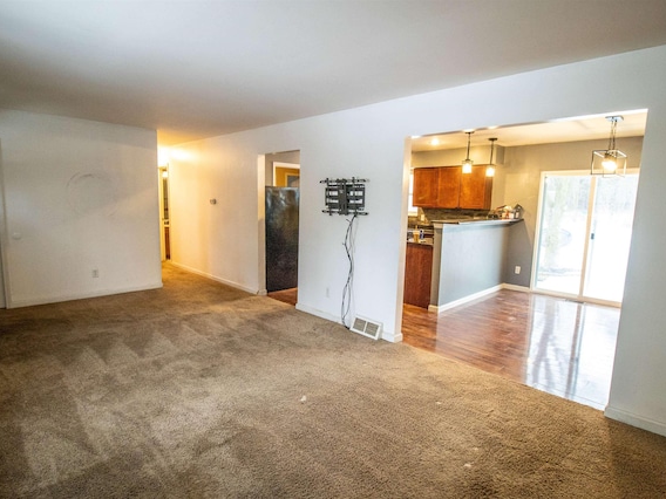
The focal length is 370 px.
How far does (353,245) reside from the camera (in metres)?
4.32

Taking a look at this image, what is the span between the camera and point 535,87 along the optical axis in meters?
2.85

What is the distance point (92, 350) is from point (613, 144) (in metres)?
7.23

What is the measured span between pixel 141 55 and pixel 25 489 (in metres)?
2.75

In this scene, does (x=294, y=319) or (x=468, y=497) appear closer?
(x=468, y=497)

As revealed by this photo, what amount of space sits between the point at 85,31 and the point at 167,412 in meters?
2.54

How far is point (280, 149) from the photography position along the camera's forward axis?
5074mm

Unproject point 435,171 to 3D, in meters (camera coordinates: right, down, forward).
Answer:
(1.98, -1.50, 7.15)

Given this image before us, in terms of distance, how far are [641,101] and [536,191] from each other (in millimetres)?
4219

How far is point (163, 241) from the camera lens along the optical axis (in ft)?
27.0

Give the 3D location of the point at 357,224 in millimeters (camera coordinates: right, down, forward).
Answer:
(275, -288, 4254)

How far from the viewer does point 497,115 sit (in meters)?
3.06

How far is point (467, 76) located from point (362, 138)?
1.33 m

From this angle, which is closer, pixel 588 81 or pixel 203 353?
pixel 588 81

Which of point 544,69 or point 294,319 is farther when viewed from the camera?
point 294,319

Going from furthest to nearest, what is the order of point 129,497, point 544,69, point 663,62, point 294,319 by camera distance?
point 294,319 > point 544,69 > point 663,62 > point 129,497

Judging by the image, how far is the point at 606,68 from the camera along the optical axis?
2538 millimetres

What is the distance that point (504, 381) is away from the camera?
124 inches

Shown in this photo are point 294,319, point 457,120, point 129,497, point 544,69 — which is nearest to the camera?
point 129,497

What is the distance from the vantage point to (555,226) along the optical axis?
6.34m

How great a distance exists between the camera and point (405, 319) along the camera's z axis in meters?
4.79

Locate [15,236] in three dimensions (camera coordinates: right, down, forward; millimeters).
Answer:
(-4113, -174, 4808)

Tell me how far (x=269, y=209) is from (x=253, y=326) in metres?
2.14
